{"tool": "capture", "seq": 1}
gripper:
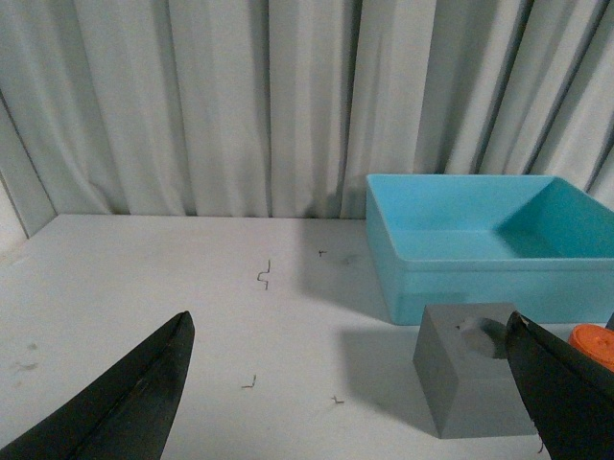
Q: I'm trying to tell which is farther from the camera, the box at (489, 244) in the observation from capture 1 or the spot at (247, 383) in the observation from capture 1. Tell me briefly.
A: The box at (489, 244) in the observation from capture 1 is the more distant one.
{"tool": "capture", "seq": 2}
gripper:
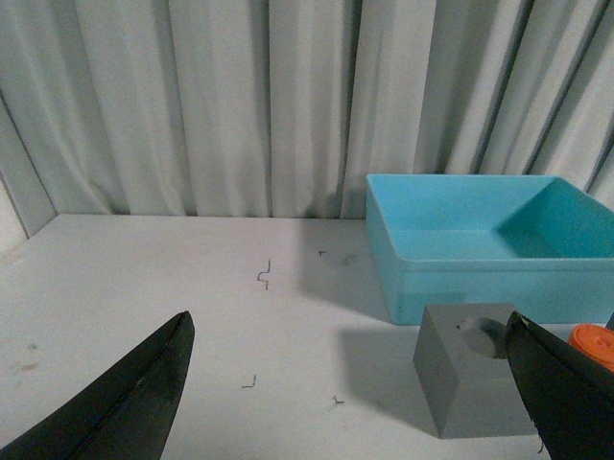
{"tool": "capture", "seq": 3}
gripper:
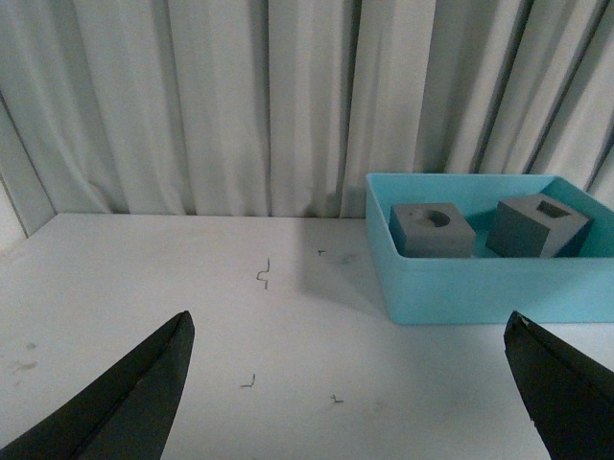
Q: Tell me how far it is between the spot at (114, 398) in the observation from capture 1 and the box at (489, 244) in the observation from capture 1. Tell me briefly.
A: Looks like 63.4 cm.
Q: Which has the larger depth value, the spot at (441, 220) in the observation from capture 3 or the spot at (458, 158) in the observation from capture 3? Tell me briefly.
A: Farther: the spot at (458, 158) in the observation from capture 3
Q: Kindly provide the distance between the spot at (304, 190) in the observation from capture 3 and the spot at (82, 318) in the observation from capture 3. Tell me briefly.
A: Roughly 37.0 cm in a straight line.
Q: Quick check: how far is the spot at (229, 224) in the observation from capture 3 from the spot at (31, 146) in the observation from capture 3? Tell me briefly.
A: Close to 33.6 cm.
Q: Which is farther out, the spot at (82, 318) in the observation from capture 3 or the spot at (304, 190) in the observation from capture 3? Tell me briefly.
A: the spot at (304, 190) in the observation from capture 3
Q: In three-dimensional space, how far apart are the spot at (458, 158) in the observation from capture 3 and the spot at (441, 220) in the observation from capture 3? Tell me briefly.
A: Close to 14.8 cm.
